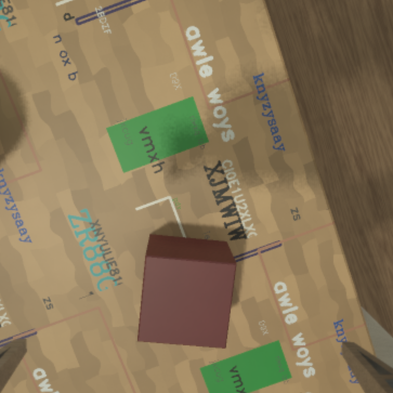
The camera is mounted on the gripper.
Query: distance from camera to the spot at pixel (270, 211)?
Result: roughly 336 mm
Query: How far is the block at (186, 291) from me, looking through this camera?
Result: roughly 285 mm
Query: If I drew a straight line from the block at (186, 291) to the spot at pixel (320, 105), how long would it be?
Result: roughly 834 mm
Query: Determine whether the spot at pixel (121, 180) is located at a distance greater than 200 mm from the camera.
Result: yes
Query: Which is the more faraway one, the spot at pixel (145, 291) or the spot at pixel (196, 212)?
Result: the spot at pixel (196, 212)
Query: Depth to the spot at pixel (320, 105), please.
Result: roughly 1031 mm
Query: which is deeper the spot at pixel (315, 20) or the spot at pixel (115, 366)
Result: the spot at pixel (315, 20)
